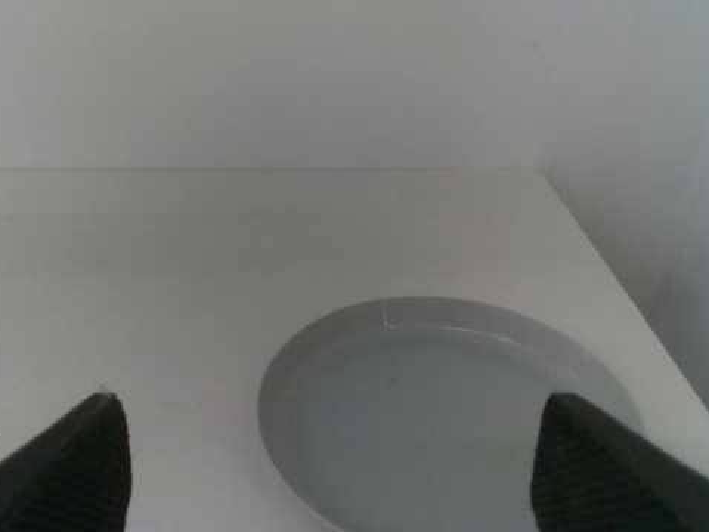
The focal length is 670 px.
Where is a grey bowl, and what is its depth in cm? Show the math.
Pixel: (452, 399)
Opposite edges: (259, 414), (638, 414)
Size in the image = 638 - 259 = 379 px
Actual size ≈ 18.9 cm
Depth = focal length * actual size / size in the image = 670 * 18.9 / 379 = 33.4 cm
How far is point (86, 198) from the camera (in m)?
0.58
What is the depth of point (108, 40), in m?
0.57
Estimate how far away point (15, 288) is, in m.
0.46
